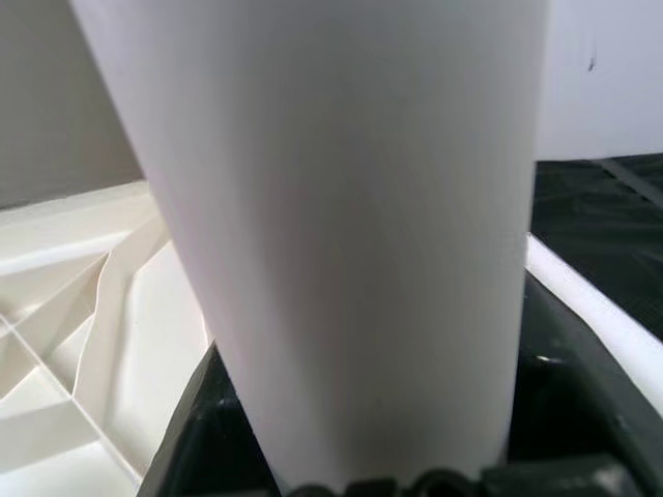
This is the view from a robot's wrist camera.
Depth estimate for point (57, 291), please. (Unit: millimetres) 306 mm.
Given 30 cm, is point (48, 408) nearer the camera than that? Yes.
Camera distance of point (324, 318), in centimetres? 5.4 cm.
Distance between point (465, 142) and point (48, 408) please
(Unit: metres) 0.256 m.
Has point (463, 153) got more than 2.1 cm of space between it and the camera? Yes.
